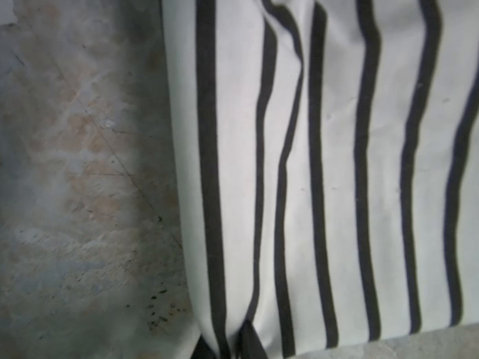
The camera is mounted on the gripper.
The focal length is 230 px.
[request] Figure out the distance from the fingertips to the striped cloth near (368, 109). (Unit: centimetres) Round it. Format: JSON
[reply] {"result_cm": 10}
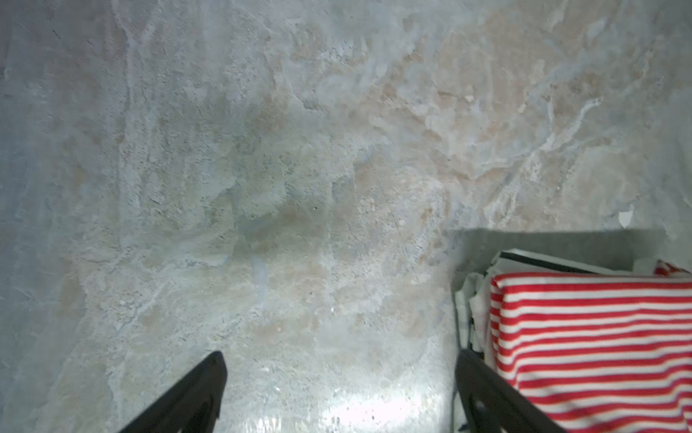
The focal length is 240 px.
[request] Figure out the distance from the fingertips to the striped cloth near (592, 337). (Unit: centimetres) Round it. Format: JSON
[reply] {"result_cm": 21}
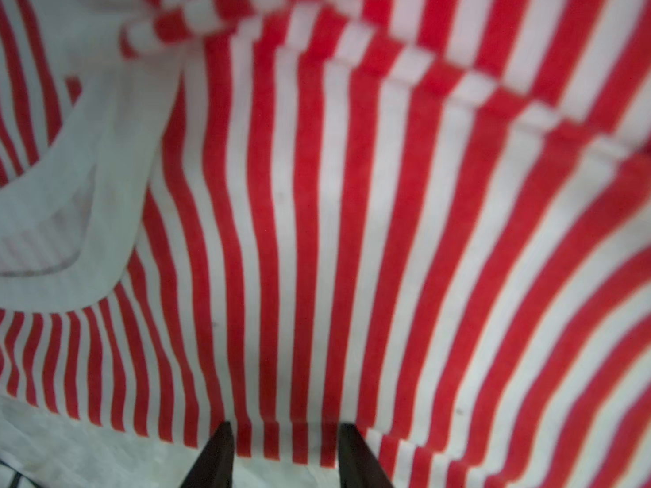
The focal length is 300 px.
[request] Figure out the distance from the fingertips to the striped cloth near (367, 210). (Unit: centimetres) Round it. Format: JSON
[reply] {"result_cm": 7}
